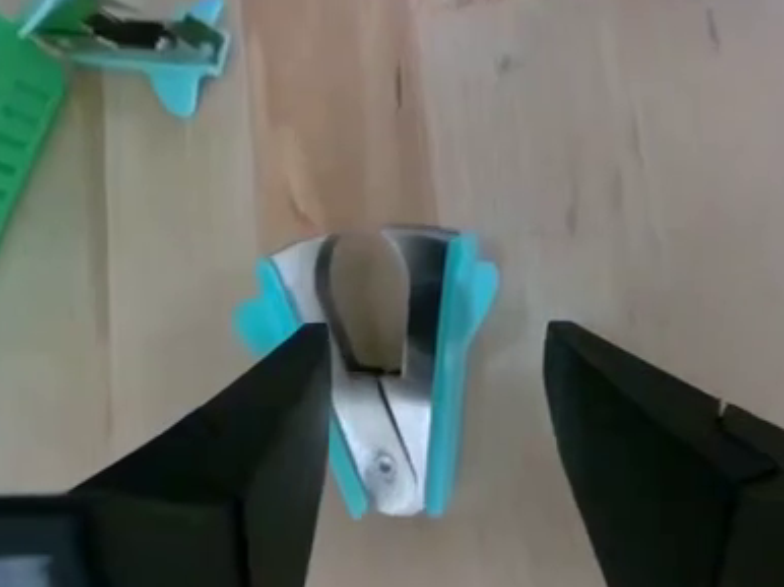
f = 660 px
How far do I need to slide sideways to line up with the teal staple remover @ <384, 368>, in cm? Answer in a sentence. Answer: Measured left/right from the fingertips, the teal staple remover @ <384, 368> sits 1.2 cm left.
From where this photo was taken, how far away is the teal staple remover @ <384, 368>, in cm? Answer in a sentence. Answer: Measured from the camera, the teal staple remover @ <384, 368> is 12.6 cm away.
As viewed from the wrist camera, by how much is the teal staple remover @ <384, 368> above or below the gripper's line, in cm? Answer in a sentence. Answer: In the gripper frame, the teal staple remover @ <384, 368>'s up/down displacement from the approach line is 1.0 cm down.
